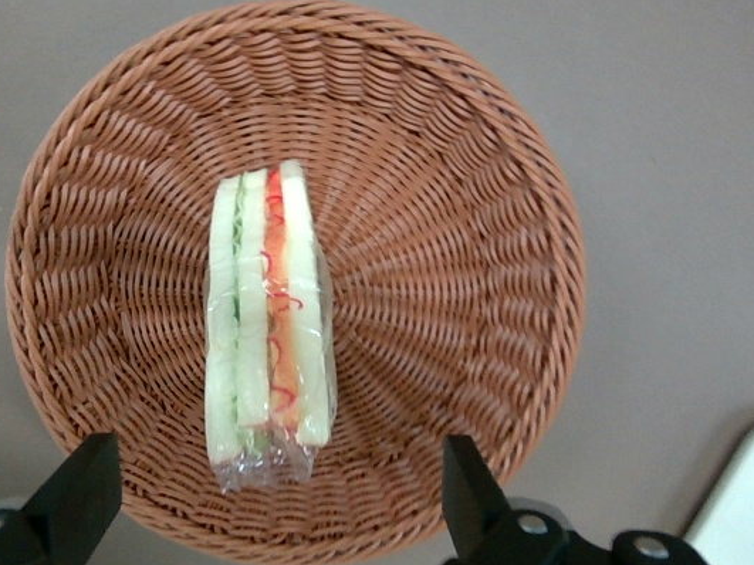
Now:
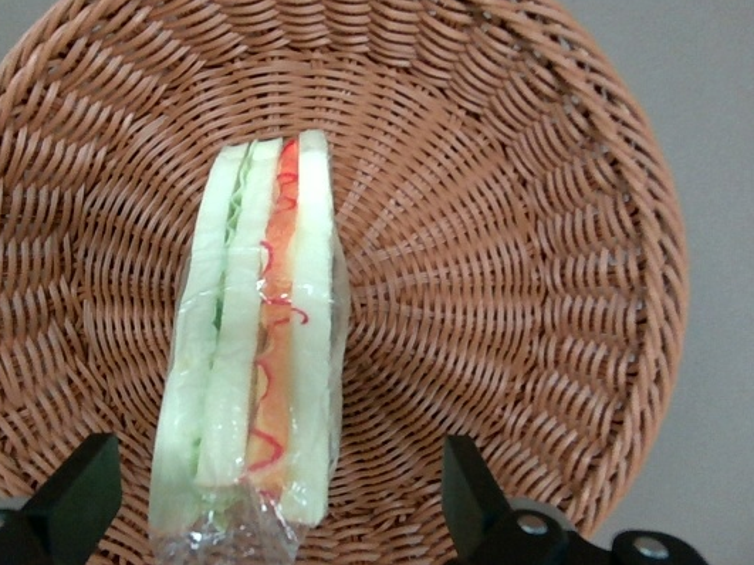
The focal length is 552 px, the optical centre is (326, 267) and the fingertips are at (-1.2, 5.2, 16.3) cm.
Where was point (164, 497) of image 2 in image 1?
[217, 438]
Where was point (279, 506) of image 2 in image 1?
[297, 434]
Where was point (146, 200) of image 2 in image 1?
[164, 227]
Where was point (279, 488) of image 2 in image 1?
[295, 422]
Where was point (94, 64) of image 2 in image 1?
[115, 128]
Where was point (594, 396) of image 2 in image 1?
[528, 341]
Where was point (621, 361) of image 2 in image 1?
[542, 311]
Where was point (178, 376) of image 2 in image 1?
[214, 356]
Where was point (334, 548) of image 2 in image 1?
[343, 486]
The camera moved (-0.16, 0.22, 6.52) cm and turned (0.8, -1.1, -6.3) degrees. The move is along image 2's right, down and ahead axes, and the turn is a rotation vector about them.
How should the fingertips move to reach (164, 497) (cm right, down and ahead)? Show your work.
In image 1: (217, 438)
Lens distortion: small
Corrected for the turn = (217, 438) rotated by (-0.8, 1.1, 6.3) degrees = (209, 433)
Disparity in y = 433 - 497 = -64 px
Pixels from centre = 433 - 267 = 166 px
Depth = (focal length * move down - pixels from centre * move ahead) / disparity = (552 * 0.22 - 166 * 6.52) / (-64) = (121.44 - 1082.32) / (-64) = -960.88 / (-64) = 15.0 cm
Right of the camera = (x - centre x) * depth / focal length = (164 - 326) * 15.0 / 552 = -4.4 cm
Down from the camera = (y - centre y) * depth / focal length = (497 - 267) * 15.0 / 552 = 6.2 cm
From the fingertips = (right, down, depth) - fingertips = (-4.4, 6.2, 15.0) - (-1.2, 5.2, 16.3) = (-3.2, 1.0, -1.3) cm
Between the fingers? maybe
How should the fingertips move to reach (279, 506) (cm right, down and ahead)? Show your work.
In image 1: (297, 434)
Lens distortion: small
Corrected for the turn = (297, 434) rotated by (-0.8, 1.1, 6.3) degrees = (289, 439)
Disparity in y = 439 - 506 = -67 px
Pixels from centre = 439 - 267 = 172 px
Depth = (focal length * move down - pixels from centre * move ahead) / disparity = (552 * 0.22 - 172 * 6.52) / (-67) = (121.44 - 1121.44) / (-67) = -1000 / (-67) = 14.9 cm
Right of the camera = (x - centre x) * depth / focal length = (279 - 326) * 14.9 / 552 = -1.3 cm
Down from the camera = (y - centre y) * depth / focal length = (506 - 267) * 14.9 / 552 = 6.5 cm
From the fingertips = (right, down, depth) - fingertips = (-1.3, 6.5, 14.9) - (-1.2, 5.2, 16.3) = (-0.1, 1.3, -1.4) cm
Between the fingers? yes
